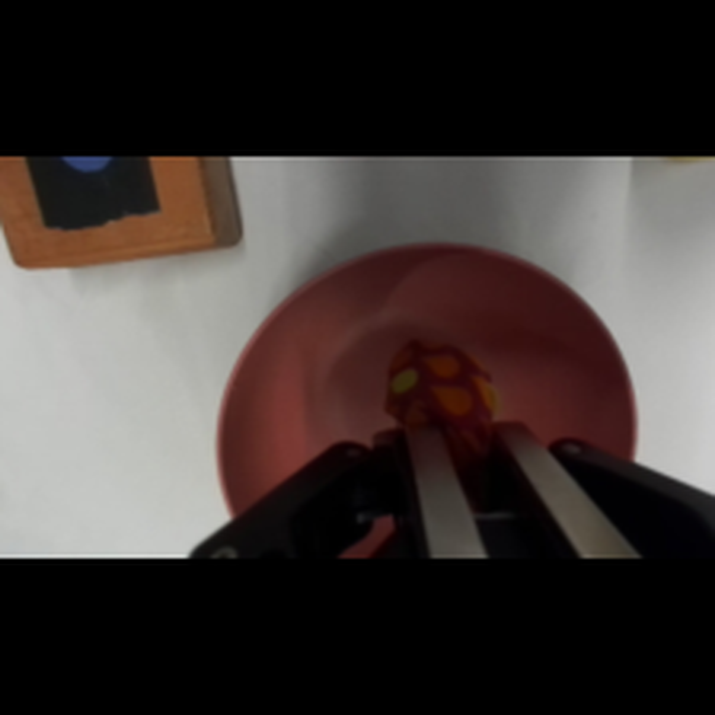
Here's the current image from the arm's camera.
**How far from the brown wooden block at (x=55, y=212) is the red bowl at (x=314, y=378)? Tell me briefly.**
~13.2 cm

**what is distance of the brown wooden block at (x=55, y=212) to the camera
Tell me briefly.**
Depth: 15.8 cm.

